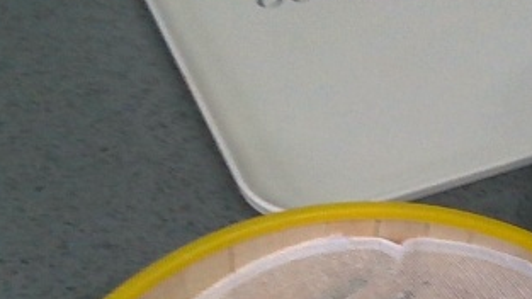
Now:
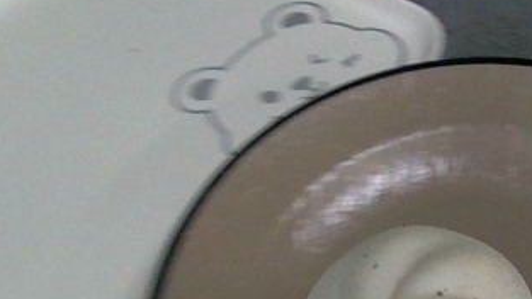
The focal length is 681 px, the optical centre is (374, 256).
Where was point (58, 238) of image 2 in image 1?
[492, 80]
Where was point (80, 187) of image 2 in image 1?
[508, 55]
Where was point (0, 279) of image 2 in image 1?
[448, 87]
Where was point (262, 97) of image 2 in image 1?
out of view
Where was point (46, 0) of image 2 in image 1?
out of view
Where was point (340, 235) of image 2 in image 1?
out of view
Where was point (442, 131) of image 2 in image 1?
out of view
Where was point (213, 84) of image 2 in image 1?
out of view
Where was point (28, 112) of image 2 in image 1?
out of view
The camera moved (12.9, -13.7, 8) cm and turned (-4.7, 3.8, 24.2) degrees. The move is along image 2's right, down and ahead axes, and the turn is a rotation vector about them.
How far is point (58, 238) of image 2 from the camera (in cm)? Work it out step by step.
Same point in image 1: (492, 80)
Lens distortion: small
With the camera's turn undone = (492, 80) rotated by (4.7, -3.8, -24.2) degrees = (354, -3)
Parallax in x = 354 - 58 = 296 px
Pixels from centre = 354 - 374 = -20 px
Depth = (focal length * move right - pixels from centre * move ahead) / parallax = (681 * 12.9 - (-20) * 8) / 296 = (8784.9 - (-160)) / 296 = 8944.9 / 296 = 30.2 cm
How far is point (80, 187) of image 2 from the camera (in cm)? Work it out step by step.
Same point in image 1: (508, 55)
Lens distortion: small
With the camera's turn undone = (508, 55) rotated by (4.7, -3.8, -24.2) degrees = (359, -33)
Parallax in x = 359 - 80 = 279 px
Pixels from centre = 359 - 374 = -15 px
Depth = (focal length * move right - pixels from centre * move ahead) / parallax = (681 * 12.9 - (-15) * 8) / 279 = (8784.9 - (-120)) / 279 = 8904.9 / 279 = 31.9 cm
